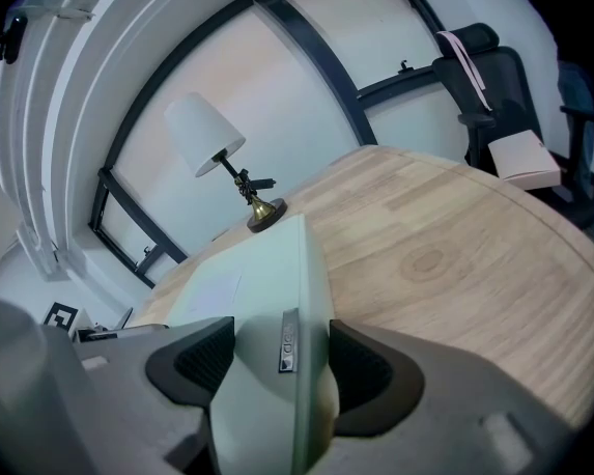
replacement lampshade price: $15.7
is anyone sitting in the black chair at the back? no, nobody's in it
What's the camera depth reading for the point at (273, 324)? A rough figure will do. 9 cm.
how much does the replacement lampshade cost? the replacement lampshade costs $15.7.
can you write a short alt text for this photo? a gripper holds a pale box at a wooden table with a small lamp on it, in front of large windows.
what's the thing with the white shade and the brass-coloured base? it's a table lamp.
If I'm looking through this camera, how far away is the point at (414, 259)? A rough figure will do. 13 cm.
